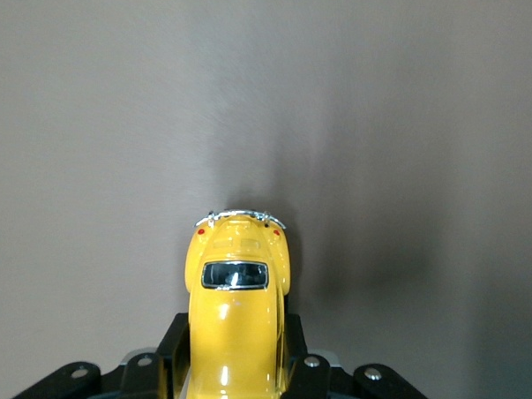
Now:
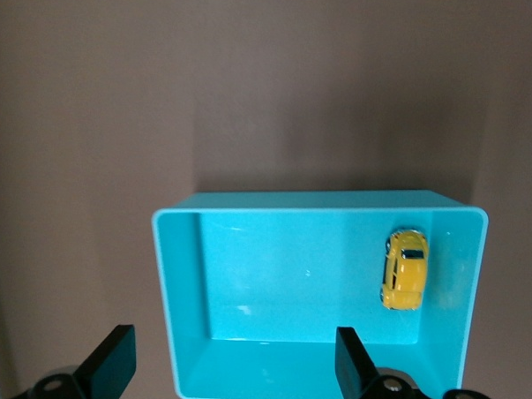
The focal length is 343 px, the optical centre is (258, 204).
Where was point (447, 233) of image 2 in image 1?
out of view
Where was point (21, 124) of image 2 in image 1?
out of view
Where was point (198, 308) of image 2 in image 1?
out of view
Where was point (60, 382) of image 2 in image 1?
on the gripper
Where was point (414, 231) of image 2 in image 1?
out of view
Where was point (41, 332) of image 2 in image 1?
out of view
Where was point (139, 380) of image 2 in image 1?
out of view
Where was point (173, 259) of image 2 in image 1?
out of view
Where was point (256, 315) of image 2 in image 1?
out of view
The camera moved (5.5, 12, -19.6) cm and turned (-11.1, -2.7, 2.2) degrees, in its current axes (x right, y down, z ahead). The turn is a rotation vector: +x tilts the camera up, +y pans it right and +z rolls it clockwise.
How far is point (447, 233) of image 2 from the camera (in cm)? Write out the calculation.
In image 1: out of view, so can't triangulate
Depth: about 37.7 cm
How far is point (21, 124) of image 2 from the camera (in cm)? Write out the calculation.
In image 1: out of view, so can't triangulate
Depth: about 42.6 cm
